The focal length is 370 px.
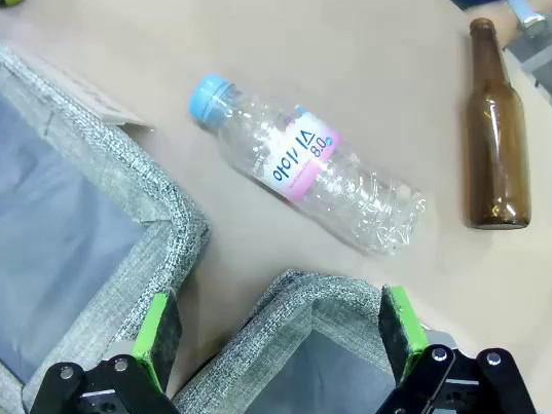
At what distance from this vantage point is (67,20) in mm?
252

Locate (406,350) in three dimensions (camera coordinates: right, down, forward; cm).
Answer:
(3.8, 4.2, 9.9)

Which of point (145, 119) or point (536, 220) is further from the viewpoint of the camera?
point (536, 220)

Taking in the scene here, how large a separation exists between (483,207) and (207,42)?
9.92 inches

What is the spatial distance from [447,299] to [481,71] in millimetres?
199

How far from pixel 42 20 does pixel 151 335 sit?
0.297 metres

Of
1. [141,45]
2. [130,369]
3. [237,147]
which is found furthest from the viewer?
[141,45]

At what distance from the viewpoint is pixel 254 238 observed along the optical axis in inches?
10.13

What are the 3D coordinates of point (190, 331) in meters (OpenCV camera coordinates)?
(-0.059, 0.087, 0.244)

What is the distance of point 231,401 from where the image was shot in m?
0.227

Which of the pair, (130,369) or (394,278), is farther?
(394,278)

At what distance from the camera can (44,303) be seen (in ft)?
0.727

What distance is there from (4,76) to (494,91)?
38.6cm

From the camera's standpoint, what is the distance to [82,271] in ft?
0.759

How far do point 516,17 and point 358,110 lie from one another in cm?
24.4

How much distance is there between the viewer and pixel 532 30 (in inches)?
12.40

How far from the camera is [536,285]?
0.294 m

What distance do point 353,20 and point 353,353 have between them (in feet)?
0.891

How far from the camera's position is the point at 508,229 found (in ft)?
0.948

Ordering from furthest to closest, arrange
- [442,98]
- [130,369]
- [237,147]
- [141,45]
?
1. [442,98]
2. [141,45]
3. [237,147]
4. [130,369]

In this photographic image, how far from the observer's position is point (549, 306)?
0.296 metres

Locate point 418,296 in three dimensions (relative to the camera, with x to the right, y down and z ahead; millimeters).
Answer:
(112, 70, 272)

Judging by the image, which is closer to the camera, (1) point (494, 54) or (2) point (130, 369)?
(2) point (130, 369)
